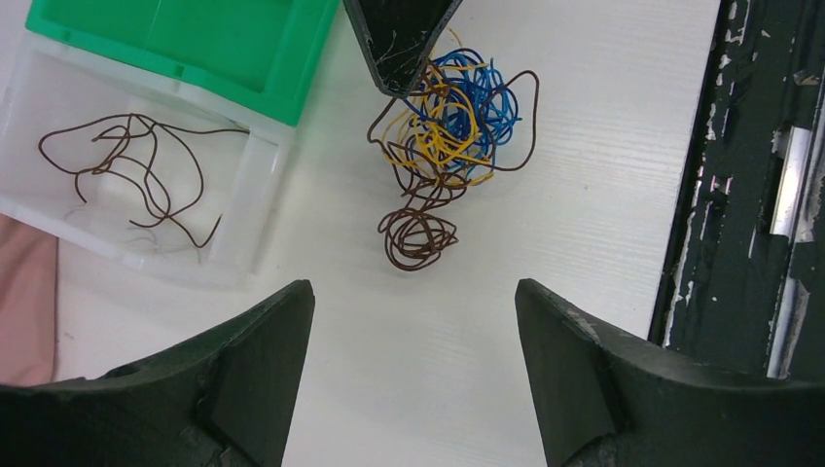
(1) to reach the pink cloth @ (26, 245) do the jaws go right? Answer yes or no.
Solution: no
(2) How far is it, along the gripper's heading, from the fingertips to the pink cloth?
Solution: approx. 130 millimeters
